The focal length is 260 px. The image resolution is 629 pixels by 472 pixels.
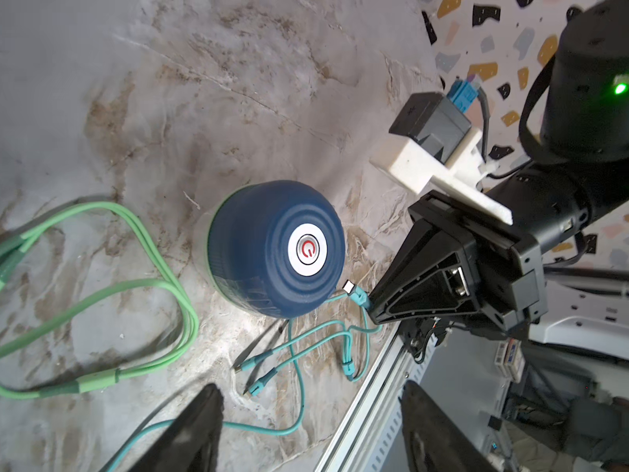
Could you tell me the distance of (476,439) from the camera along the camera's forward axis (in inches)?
24.22

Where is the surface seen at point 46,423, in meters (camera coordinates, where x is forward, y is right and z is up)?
(0.166, -0.175, -0.115)

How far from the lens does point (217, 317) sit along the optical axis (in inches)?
9.32

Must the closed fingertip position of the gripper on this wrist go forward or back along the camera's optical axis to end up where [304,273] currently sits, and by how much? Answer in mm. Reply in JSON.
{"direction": "forward", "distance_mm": 63}

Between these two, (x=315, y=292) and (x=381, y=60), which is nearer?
(x=315, y=292)

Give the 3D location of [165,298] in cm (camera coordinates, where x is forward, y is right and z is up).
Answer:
(21.0, -12.0, -4.8)

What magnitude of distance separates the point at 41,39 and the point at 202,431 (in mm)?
239

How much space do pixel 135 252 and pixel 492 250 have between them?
0.251 metres

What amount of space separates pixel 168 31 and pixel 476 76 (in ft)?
1.678

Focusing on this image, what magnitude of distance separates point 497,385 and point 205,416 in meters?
0.880

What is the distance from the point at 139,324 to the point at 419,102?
0.238 m

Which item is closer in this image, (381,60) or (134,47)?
(134,47)

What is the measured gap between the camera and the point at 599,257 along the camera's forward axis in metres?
0.567

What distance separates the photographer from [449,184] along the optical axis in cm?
15.5

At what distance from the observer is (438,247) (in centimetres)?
18.3

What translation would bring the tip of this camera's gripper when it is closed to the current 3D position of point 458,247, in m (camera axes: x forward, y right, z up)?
(0.079, 0.094, 0.046)

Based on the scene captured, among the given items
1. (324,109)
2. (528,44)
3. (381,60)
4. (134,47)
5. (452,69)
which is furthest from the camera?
(452,69)

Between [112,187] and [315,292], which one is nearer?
[315,292]

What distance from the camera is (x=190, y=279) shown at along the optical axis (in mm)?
222

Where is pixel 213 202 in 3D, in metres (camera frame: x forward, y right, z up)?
(0.235, -0.090, 0.027)

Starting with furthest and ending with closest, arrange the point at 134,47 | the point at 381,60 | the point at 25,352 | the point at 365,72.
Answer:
the point at 381,60 > the point at 365,72 > the point at 134,47 > the point at 25,352

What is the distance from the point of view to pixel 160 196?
209 mm

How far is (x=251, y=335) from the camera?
257 mm

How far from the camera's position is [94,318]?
0.182 metres

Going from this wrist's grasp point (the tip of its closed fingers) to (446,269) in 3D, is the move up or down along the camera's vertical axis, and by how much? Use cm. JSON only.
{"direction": "up", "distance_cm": 3.2}

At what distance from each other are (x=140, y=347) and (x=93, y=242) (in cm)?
8.1

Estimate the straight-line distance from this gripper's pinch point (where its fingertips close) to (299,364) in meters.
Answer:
0.217
